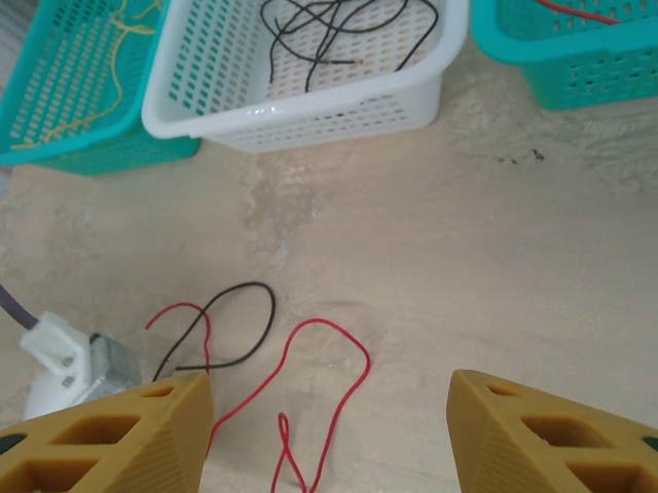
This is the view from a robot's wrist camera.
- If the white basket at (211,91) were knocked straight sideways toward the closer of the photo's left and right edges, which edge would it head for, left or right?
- Left.
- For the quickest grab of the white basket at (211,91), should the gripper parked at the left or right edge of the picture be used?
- Left.
